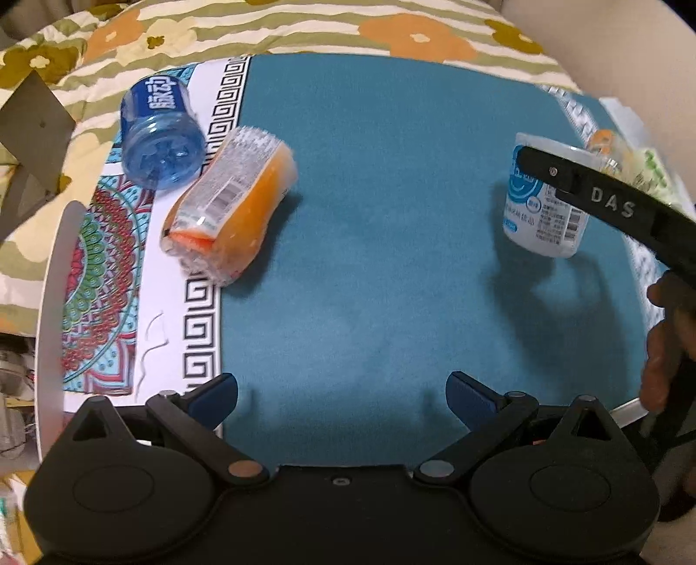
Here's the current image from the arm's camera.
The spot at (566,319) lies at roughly 0.215 m from the camera.
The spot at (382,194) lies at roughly 0.230 m from the camera.
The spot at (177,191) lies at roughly 0.218 m from the camera.
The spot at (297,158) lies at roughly 0.234 m from the camera.
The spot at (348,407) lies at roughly 0.189 m from the camera.
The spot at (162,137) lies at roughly 0.175 m from the camera.
